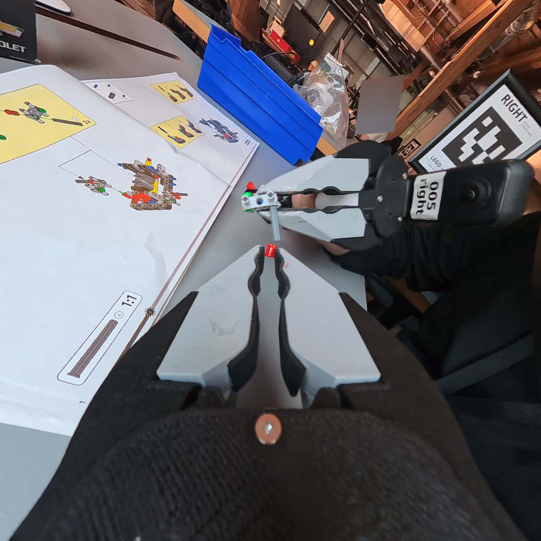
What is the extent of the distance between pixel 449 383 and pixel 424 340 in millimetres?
75

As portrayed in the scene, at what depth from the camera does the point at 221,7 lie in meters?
0.939

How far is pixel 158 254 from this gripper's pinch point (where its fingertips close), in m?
0.088

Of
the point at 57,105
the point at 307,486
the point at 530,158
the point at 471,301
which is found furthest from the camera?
the point at 530,158

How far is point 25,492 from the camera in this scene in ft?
0.278

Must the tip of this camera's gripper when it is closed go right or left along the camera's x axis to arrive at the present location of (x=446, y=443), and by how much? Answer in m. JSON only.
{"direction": "right", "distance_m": 0.040}

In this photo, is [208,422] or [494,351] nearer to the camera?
[208,422]

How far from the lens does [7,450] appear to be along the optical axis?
0.088 meters

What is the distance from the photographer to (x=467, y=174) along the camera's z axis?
0.169 metres

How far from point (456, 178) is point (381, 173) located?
0.177ft

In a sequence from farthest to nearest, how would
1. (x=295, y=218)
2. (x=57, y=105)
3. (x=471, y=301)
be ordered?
(x=471, y=301) > (x=57, y=105) > (x=295, y=218)

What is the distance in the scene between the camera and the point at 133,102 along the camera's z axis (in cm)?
28.2

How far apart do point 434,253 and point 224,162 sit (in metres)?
0.373

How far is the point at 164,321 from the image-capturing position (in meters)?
0.081

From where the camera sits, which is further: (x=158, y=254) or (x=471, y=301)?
(x=471, y=301)

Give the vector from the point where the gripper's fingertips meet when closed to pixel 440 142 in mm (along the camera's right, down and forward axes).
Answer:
(549, -399, 580)

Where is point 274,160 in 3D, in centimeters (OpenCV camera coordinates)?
(1.0, -24.3, 50.0)

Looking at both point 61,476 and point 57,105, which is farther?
point 57,105

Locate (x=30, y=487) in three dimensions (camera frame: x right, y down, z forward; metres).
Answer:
(-0.091, 0.082, 0.086)

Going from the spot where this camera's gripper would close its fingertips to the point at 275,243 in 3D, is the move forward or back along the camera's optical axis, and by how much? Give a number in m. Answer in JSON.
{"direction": "forward", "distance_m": 0.143}

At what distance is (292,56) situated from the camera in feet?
13.578

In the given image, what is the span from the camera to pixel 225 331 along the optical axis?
0.078 m

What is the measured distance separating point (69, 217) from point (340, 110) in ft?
2.716

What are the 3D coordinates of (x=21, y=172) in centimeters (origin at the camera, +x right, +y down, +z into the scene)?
(-16.6, -6.5, 15.1)

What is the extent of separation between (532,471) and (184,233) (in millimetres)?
359

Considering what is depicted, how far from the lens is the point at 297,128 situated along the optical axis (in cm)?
50.0

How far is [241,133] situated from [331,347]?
0.492 meters
